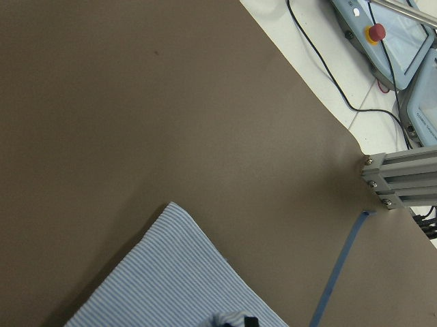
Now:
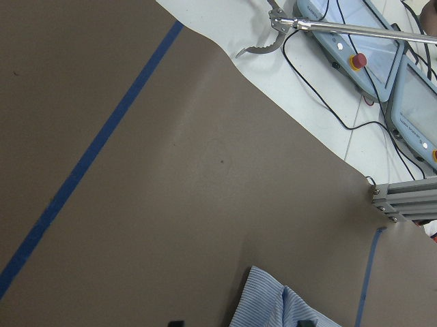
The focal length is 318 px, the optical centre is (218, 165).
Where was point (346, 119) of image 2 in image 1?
[352, 98]
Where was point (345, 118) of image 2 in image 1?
[351, 97]
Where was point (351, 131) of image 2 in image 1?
[356, 113]
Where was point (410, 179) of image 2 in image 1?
hidden
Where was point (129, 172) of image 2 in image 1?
[10, 16]
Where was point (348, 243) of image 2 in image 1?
[320, 215]
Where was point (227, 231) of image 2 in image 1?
[143, 142]
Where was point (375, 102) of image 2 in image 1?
[391, 90]
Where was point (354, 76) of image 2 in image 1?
[368, 51]
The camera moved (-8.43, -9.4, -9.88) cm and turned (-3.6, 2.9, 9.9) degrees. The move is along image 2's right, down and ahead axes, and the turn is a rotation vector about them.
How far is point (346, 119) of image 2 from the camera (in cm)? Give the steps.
Match in image 1: (352, 98)
Lens distortion: small
Corrected for the turn = (352, 98) rotated by (3.6, -2.9, -9.9) degrees = (321, 58)
Shift in y = 58 - 119 = -61 px
Pixels from centre = 58 - 165 = -107 px
Depth = (focal length · move down - pixels from centre · move ahead) / shift = (318 · (-9.4) - (-107) · (-9.88)) / (-61) = (-2989.2 - 1057.16) / (-61) = -4046.36 / (-61) = 66.3 cm
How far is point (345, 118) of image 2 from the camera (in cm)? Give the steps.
Match in image 1: (351, 97)
Lens distortion: small
Corrected for the turn = (351, 97) rotated by (3.6, -2.9, -9.9) degrees = (319, 57)
Shift in y = 57 - 118 = -61 px
Pixels from centre = 57 - 165 = -108 px
Depth = (focal length · move down - pixels from centre · move ahead) / shift = (318 · (-9.4) - (-108) · (-9.88)) / (-61) = (-2989.2 - 1067.04) / (-61) = -4056.24 / (-61) = 66.5 cm
